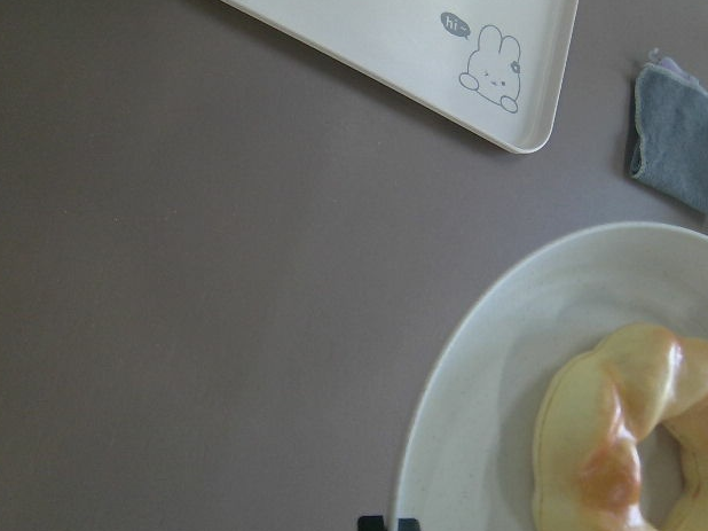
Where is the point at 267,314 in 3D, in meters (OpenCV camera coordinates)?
(-0.054, 0.031, 0.332)

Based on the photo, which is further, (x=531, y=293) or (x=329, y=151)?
(x=329, y=151)

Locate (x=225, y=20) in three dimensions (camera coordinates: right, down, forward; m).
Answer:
(-0.081, -0.154, 0.334)

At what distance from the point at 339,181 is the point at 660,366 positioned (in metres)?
0.233

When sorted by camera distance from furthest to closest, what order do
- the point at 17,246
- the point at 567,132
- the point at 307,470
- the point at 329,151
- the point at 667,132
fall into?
the point at 667,132 > the point at 567,132 > the point at 329,151 > the point at 307,470 > the point at 17,246

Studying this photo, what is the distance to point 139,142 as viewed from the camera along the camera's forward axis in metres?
0.306

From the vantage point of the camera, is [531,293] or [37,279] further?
[37,279]

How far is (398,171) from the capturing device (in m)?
0.380

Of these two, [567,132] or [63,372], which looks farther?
[567,132]

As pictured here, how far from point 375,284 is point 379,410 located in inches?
3.33

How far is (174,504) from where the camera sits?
0.300m

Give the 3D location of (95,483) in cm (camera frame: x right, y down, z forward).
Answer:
(-13.8, 11.6, 28.4)

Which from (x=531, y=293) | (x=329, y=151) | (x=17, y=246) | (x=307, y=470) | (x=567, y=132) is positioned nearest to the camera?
(x=531, y=293)

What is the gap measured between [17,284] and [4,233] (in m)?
0.028

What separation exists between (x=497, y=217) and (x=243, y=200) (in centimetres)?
20.1

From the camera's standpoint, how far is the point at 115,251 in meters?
0.297

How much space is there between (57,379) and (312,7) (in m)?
0.278

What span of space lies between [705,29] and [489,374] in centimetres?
57.4

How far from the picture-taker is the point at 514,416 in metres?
0.181

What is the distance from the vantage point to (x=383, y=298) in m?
0.368

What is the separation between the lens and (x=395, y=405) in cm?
36.6

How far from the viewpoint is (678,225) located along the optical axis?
0.518 metres

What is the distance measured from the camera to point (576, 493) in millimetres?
170
